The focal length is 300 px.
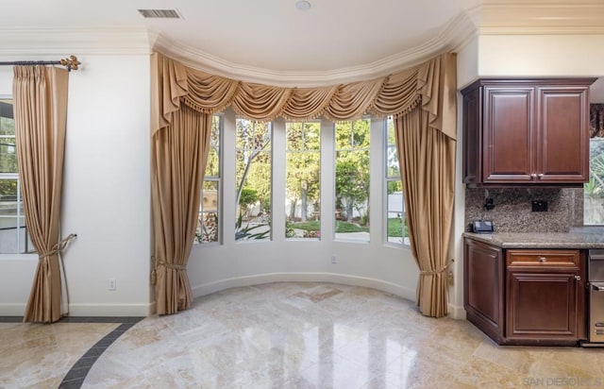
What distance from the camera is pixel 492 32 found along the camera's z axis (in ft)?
8.91

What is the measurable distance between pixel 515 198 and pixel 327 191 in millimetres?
2201

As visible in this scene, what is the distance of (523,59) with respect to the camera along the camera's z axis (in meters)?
2.71

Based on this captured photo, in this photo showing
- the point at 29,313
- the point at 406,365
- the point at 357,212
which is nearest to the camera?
the point at 406,365

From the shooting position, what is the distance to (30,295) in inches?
114

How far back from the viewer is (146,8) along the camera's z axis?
8.70 ft

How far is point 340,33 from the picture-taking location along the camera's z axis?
301 cm

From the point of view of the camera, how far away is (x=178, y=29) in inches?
116

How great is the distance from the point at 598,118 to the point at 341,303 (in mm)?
3646

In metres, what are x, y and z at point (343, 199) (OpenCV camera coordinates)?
(0.59, 0.07, 4.31)

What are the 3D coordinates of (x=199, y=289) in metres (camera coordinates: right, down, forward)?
(-1.28, 1.18, 3.73)

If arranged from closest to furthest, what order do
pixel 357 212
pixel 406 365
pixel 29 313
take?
pixel 406 365, pixel 29 313, pixel 357 212

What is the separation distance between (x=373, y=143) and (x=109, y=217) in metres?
3.22

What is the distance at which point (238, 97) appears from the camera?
3709 mm

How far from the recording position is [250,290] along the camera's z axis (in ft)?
12.9

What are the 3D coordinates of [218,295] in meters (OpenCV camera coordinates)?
(-1.05, 1.27, 3.77)

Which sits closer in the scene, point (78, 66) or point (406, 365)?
point (406, 365)

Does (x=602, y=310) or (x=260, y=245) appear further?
(x=260, y=245)

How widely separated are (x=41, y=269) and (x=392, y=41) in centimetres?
423

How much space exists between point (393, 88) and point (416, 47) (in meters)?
0.46

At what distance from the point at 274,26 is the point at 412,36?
1.40 meters

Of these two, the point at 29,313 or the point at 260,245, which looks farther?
the point at 260,245

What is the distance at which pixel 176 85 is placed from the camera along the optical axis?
3.14 metres
